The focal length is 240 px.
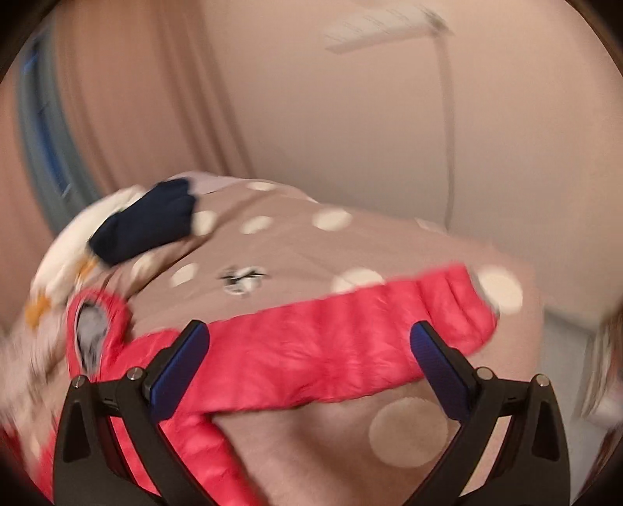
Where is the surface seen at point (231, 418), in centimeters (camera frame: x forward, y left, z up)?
(19.0, 8.1, -16.6)

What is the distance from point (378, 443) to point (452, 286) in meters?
0.17

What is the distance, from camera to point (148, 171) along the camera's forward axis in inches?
38.36

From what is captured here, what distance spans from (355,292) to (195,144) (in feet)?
4.21

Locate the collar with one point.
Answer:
(97, 323)

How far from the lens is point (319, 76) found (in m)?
0.66

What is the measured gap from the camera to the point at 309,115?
0.82 meters

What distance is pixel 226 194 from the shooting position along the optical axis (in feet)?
1.91

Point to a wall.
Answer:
(351, 117)

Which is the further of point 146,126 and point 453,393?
point 146,126

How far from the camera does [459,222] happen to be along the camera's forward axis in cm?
62.8

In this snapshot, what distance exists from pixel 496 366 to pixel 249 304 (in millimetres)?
307

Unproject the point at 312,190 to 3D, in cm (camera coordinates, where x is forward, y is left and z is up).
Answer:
(110.0, -0.2, 29.9)

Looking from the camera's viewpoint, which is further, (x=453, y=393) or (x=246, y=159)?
(x=246, y=159)

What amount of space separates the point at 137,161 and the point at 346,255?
119.6cm

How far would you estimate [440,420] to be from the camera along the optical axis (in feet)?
0.47

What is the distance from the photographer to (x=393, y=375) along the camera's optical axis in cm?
17.1

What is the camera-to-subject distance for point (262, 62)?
78.0cm

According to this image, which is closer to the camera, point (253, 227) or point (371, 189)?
point (253, 227)
